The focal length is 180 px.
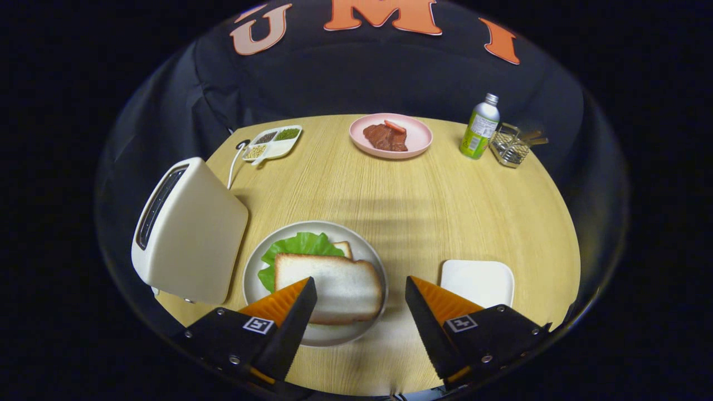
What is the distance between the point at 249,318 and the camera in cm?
6.6

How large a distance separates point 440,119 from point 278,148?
556mm

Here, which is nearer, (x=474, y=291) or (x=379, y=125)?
(x=474, y=291)

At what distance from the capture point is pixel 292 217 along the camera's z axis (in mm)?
301

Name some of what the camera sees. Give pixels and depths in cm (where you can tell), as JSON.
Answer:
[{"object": "lettuce", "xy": [298, 248], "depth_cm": 23.3}, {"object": "cream toaster", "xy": [189, 231]}, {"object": "grey plate", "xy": [334, 334], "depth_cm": 17.2}, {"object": "round light-wood table", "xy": [445, 211], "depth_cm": 29.9}, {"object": "bottle", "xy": [480, 127], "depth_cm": 30.1}, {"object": "top bread slice", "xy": [334, 284], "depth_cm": 18.5}]

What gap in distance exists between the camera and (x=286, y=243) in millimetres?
238

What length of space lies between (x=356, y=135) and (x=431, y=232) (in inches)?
12.88

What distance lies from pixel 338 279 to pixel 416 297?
102 mm

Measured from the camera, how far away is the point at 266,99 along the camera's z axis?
577 mm

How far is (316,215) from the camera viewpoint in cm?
30.2

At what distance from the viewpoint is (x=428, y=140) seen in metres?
0.404

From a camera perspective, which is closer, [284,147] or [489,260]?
[489,260]

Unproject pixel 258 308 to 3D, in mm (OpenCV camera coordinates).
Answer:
(-66, 74, 86)

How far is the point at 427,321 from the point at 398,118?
1.774ft

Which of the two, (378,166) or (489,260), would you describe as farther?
(378,166)

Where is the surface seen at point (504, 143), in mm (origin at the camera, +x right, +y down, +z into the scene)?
(385, -197, 347)

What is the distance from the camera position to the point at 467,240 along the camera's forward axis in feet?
0.859

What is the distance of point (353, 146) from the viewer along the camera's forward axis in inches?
16.54
